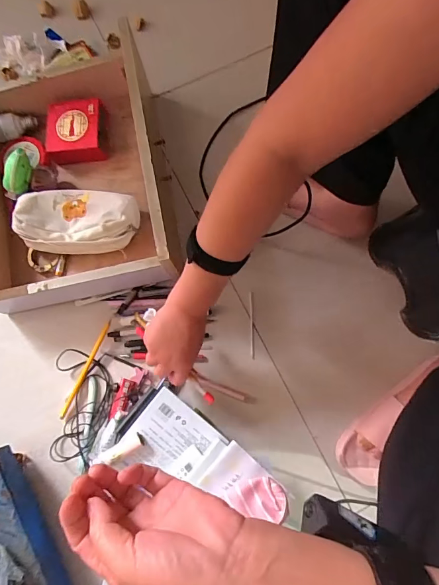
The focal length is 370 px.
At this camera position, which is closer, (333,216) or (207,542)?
(207,542)

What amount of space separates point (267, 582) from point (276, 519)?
11.22 inches

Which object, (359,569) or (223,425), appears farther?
(223,425)

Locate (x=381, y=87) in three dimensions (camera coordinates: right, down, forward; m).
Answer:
(0.105, -0.133, 0.252)

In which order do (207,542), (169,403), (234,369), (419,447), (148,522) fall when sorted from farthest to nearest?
(234,369)
(169,403)
(419,447)
(148,522)
(207,542)

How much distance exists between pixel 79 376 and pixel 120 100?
482mm

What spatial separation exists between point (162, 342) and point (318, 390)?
0.280m

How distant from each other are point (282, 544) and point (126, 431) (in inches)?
14.02

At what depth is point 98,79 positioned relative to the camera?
63.0cm

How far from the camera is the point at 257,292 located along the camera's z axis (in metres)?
0.643

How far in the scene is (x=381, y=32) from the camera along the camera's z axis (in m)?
0.223

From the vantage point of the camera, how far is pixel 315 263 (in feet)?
2.138

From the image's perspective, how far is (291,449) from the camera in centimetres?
57.7

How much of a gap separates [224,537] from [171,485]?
2.69 inches

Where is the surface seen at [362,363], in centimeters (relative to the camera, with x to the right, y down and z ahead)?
(23.2, 11.7, 61.5)

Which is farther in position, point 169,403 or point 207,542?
point 169,403

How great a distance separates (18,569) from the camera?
45.4cm

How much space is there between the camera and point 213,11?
93.7 centimetres

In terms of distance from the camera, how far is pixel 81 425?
0.558 m

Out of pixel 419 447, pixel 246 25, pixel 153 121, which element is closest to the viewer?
pixel 419 447

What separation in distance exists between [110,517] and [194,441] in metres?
0.305

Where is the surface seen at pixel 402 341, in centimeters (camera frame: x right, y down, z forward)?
(29.8, 8.1, 62.0)

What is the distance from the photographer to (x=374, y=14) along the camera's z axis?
0.221m
